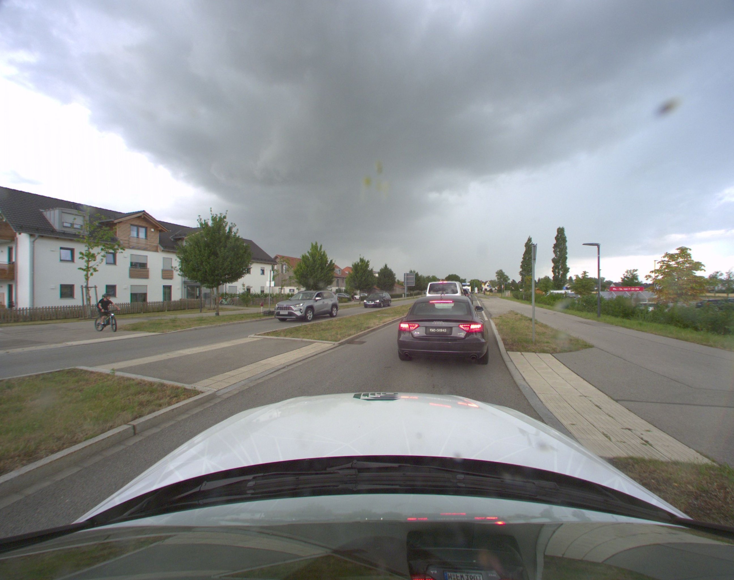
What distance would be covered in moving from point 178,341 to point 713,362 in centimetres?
1344

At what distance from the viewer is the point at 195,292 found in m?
31.8

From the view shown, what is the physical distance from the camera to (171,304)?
25388 mm

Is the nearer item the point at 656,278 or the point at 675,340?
the point at 675,340

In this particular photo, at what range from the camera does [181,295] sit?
98.9 feet

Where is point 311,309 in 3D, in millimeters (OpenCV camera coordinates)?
(-3160, 1064, 14331)

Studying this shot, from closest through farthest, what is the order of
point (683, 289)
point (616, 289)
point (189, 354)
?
point (189, 354) → point (683, 289) → point (616, 289)

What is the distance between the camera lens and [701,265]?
53.3 feet

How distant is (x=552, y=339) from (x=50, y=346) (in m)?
14.8

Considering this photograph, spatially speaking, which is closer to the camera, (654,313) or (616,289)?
(654,313)

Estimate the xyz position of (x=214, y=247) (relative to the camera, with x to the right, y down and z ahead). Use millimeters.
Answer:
(-10021, -2559, 17455)

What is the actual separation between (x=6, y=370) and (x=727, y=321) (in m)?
22.6

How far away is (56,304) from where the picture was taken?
21257 mm

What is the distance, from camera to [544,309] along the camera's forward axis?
2187 centimetres

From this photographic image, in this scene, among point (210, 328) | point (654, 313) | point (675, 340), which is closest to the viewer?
point (675, 340)

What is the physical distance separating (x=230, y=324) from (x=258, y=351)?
7710 millimetres

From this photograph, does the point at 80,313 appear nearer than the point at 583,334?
No

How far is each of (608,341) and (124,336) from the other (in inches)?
624

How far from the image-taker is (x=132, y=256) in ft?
85.4

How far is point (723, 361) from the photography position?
5.55 metres

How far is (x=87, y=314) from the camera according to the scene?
19933 mm

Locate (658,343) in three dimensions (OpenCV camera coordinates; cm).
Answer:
(784, 148, 753)

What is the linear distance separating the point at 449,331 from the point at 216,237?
17.1 metres
